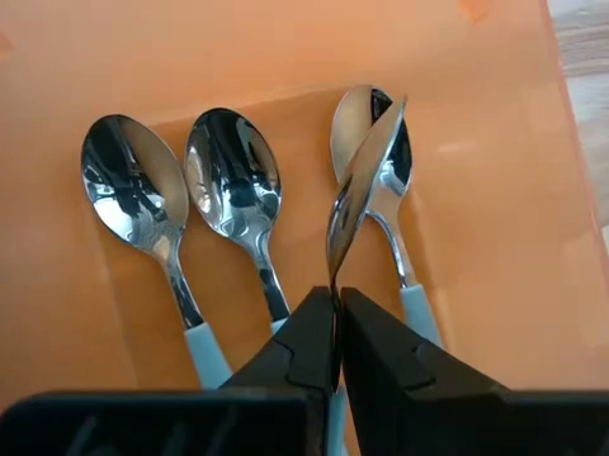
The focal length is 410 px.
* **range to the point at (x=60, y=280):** 129 millimeters.
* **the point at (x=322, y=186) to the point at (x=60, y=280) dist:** 92 millimeters.
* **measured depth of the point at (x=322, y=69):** 146 millimeters.
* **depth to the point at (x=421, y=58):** 153 millimeters.
